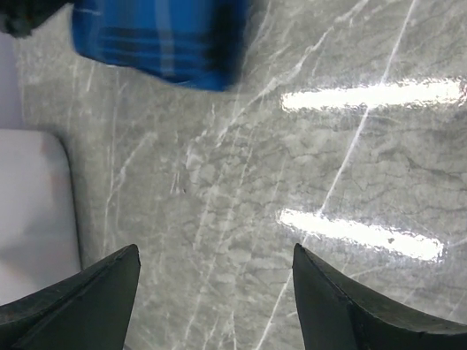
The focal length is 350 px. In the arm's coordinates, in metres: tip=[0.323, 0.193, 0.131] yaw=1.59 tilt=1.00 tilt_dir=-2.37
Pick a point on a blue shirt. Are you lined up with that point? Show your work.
Blue shirt: at (167, 40)
Spot straight below the gripper: (349, 212)
Gap right in the picture ~ -0.135 m
Gap up in the picture ~ 0.122 m
Picture right, in the arm's axes = (cos(yaw), sin(yaw)) = (cos(1.59), sin(1.59)) = (-0.019, 1.000)
Picture up, in the arm's axes = (-sin(yaw), cos(yaw)) = (-1.000, -0.019)
Move = gap right * picture right + gap up * picture up = -0.135 * (-0.019, 1.000) + 0.122 * (-1.000, -0.019) = (-0.119, -0.137) m
Target = tip + move = (0.323, 0.193) + (-0.119, -0.137) = (0.204, 0.056) m
Distance to move = sqrt((-0.119)**2 + (-0.137)**2) = 0.181 m
Lined up (within 0.02 m)? 0.181 >= 0.02, so no
